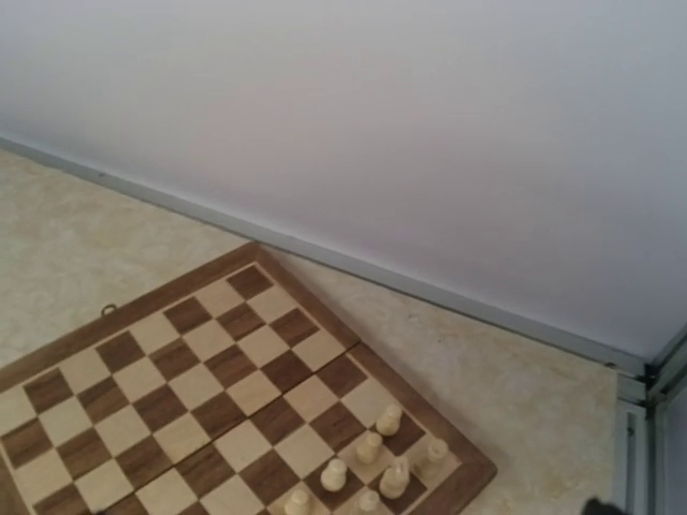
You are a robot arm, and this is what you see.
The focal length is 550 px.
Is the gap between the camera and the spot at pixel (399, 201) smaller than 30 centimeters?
no
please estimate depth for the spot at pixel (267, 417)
It's about 37.6 centimeters away.
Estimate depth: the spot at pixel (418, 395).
It's roughly 40.4 centimeters from the lens.
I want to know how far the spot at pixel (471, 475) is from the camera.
36.3 centimeters, roughly.
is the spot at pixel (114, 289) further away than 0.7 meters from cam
no
